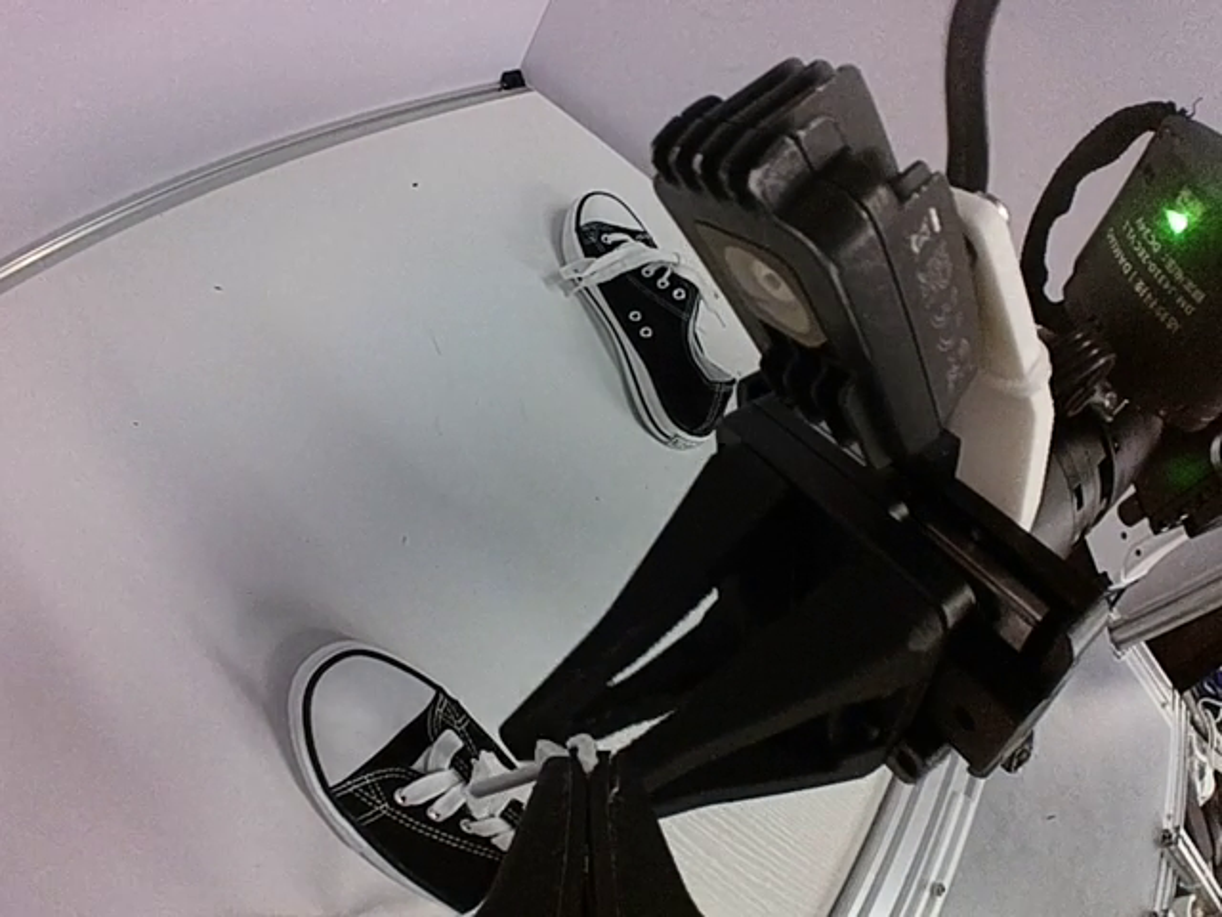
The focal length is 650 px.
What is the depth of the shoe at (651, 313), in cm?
51.1
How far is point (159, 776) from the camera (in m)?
0.243
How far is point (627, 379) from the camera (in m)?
0.499
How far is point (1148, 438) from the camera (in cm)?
13.3
